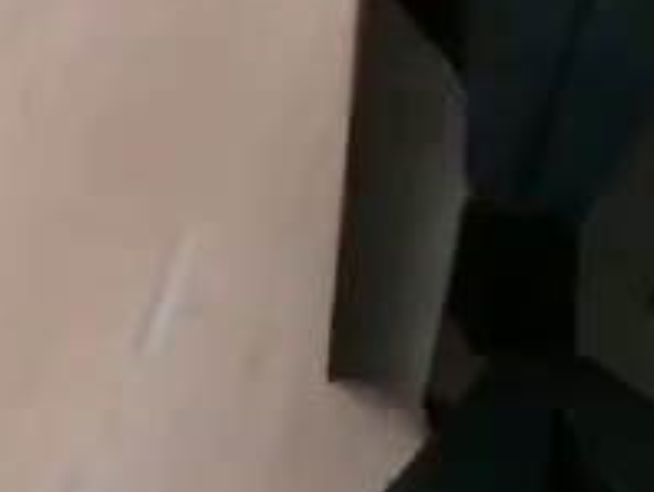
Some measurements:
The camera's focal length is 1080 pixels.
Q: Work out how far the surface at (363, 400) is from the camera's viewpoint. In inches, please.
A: approximately 5.2in
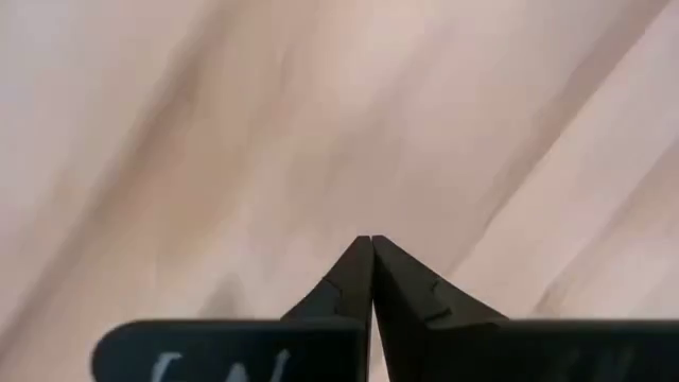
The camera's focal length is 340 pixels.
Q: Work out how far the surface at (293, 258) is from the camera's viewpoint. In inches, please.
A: approximately 5.7in
